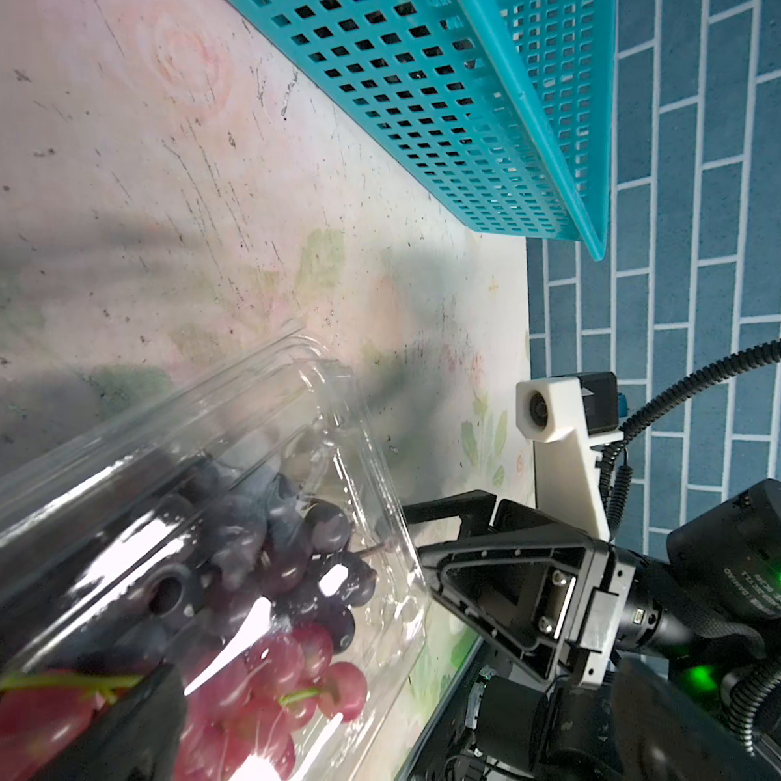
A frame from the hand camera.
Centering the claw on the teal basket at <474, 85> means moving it 1.3 inches right and 4.8 inches up.
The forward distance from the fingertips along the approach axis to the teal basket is 6.4 inches.
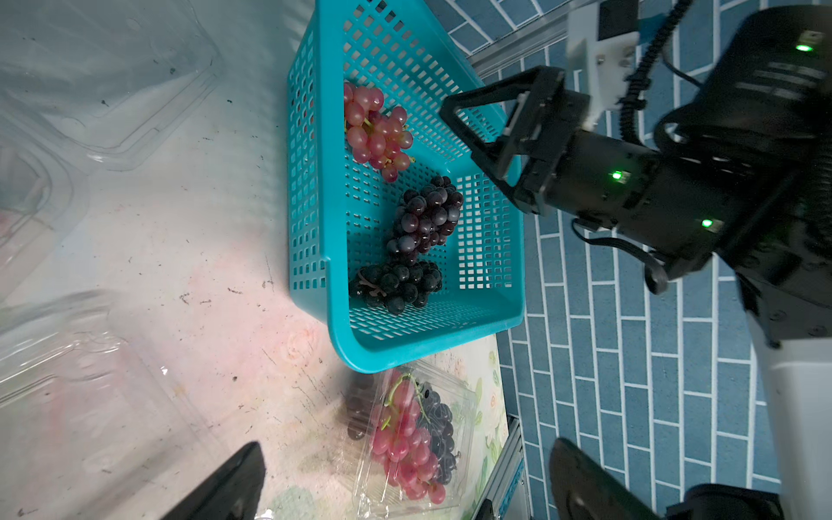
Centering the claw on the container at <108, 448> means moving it 6.5 inches left and 2.5 inches down.
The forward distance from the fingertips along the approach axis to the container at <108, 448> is 1.6 inches.
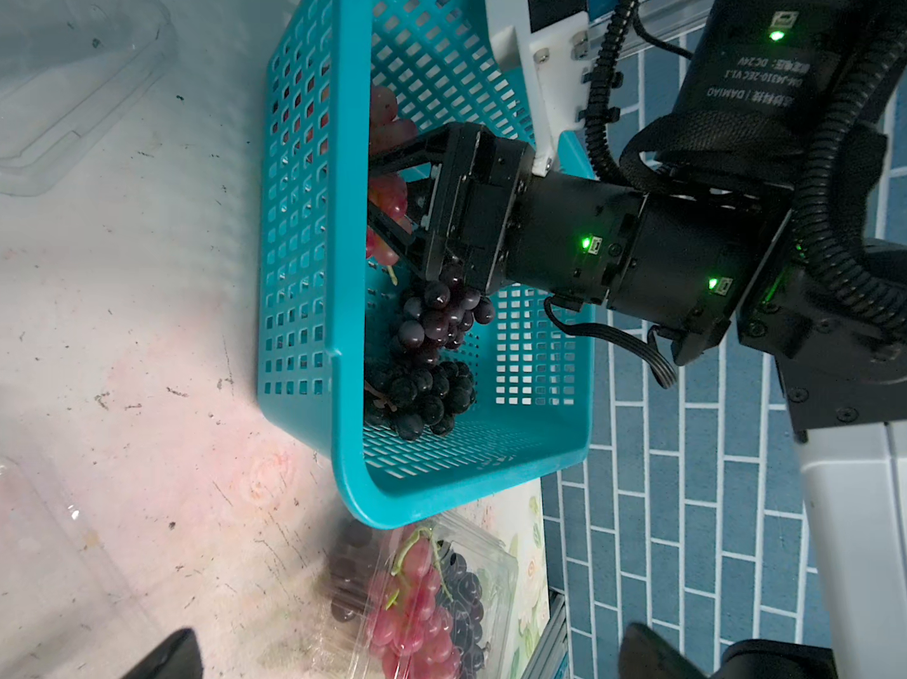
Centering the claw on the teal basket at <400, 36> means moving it 0.2 inches left and 5.7 inches up.
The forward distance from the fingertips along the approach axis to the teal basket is 9.3 inches.
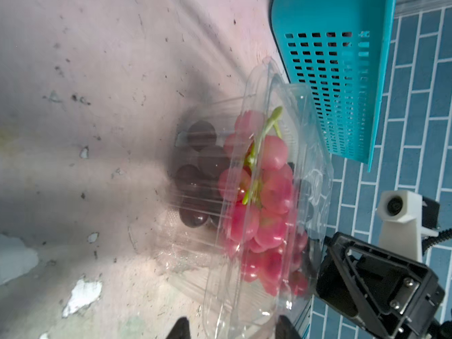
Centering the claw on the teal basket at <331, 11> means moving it 3.2 inches right and 5.0 inches up.
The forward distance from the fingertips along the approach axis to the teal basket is 6.6 inches.
